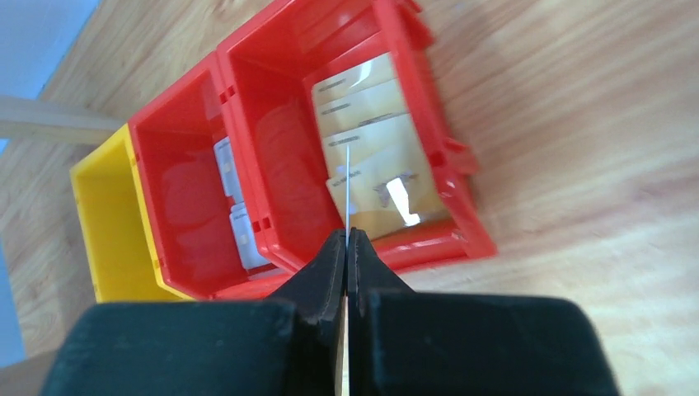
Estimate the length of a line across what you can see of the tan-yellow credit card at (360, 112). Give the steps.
Actual size ≈ 2.5 cm
Endpoints: (354, 93), (365, 125)
Size in pixels = sqrt((365 - 354)^2 + (125 - 93)^2) = 34 px
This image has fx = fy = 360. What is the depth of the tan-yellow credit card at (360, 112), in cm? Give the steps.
Depth = focal length * actual size / size in pixels = 360 * 2.5 / 34 = 26.5 cm
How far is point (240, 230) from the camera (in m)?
0.332
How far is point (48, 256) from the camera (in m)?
0.588
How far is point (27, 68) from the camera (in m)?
0.541
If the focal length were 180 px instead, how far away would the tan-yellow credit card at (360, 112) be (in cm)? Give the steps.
Depth = focal length * actual size / size in pixels = 180 * 2.5 / 34 = 13.2 cm
